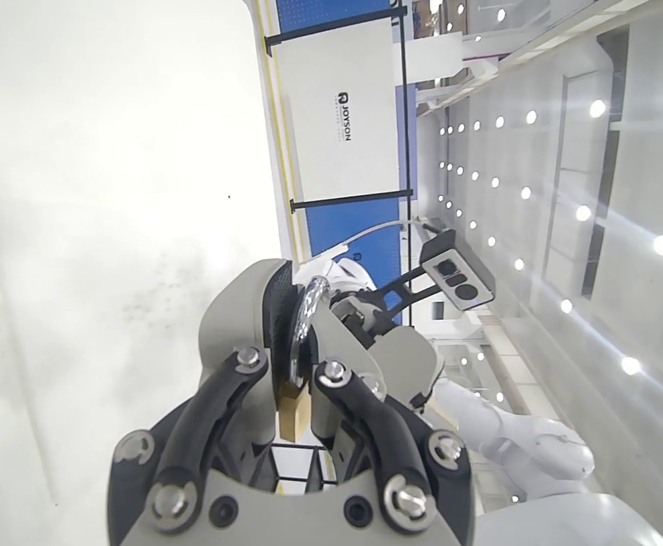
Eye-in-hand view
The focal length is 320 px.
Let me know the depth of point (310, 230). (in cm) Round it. 348
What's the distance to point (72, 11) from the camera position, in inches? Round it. 8
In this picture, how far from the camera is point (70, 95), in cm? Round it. 21
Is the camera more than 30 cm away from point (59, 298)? no
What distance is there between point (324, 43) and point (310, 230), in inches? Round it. 65
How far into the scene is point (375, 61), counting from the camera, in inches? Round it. 108
